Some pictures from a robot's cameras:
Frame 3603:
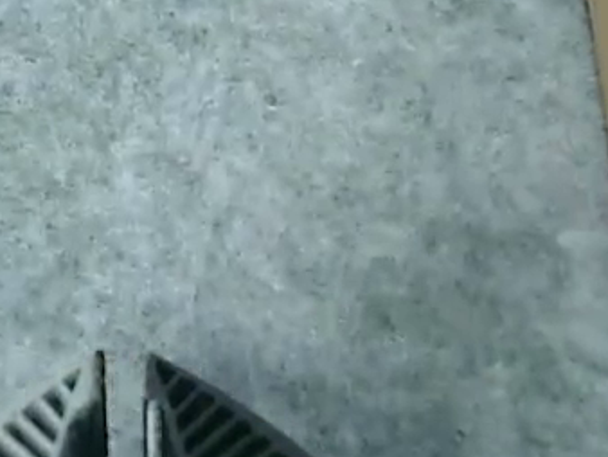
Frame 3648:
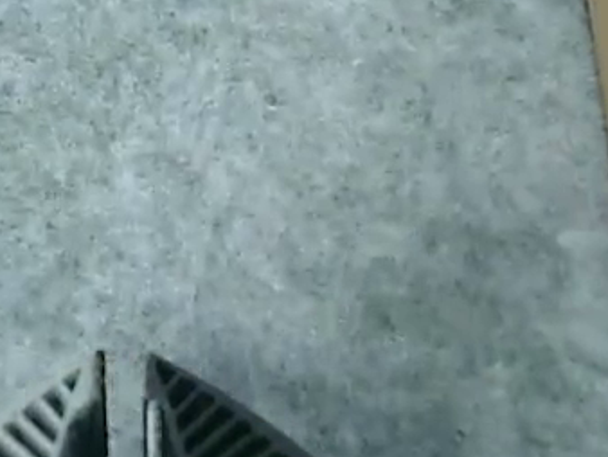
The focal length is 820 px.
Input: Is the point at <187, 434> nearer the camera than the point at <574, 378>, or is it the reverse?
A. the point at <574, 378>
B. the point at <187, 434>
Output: B
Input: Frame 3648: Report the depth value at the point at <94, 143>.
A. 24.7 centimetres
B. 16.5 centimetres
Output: B
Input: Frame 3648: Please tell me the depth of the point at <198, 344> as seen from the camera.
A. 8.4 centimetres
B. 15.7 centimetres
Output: B
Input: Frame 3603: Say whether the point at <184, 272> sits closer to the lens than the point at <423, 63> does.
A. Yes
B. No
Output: A
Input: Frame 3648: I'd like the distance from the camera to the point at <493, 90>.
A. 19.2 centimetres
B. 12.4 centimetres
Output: A
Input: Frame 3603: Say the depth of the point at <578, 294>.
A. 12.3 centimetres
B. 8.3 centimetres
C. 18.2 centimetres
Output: C
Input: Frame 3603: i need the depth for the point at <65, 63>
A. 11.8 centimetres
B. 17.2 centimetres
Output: B
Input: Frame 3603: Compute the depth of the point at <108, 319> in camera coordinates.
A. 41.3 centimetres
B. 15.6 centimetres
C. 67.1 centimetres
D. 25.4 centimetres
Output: B
